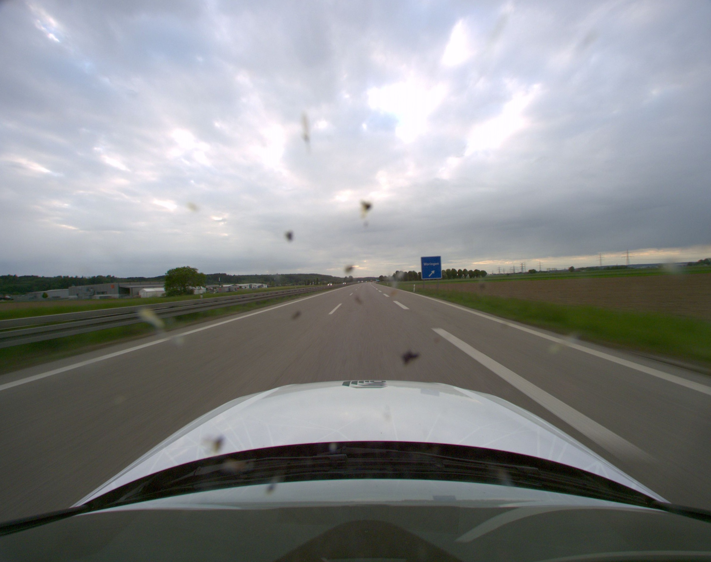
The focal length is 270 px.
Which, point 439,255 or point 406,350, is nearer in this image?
point 406,350

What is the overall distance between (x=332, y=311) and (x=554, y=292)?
37388 millimetres

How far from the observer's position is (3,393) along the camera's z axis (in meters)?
3.91

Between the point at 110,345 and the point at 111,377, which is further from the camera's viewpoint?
the point at 110,345

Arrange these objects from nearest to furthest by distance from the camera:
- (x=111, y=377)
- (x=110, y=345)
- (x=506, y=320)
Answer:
(x=111, y=377) → (x=110, y=345) → (x=506, y=320)

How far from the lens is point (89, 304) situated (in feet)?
77.8

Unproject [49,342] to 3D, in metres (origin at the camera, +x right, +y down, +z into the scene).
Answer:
(-7.63, 1.53, 6.53)

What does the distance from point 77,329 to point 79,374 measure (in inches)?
113

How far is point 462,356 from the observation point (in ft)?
17.6

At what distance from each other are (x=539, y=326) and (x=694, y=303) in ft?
77.4

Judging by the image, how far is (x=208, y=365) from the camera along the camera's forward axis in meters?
5.00

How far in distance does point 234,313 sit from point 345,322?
22.4 ft

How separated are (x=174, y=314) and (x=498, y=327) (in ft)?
37.3

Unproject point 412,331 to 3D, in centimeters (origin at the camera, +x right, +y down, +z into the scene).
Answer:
(157, 155, 799)

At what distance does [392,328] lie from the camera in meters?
8.65

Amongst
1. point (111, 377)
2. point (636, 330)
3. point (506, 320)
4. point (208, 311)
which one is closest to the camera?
point (111, 377)

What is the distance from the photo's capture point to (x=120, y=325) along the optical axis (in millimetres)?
7656

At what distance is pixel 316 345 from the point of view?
645 cm

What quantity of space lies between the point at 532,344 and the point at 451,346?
1.89 m

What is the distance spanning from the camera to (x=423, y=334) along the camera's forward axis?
24.8ft

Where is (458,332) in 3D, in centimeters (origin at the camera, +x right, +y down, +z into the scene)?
(285, 152, 770)

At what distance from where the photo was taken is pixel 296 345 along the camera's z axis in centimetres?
648

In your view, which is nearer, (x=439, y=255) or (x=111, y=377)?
(x=111, y=377)
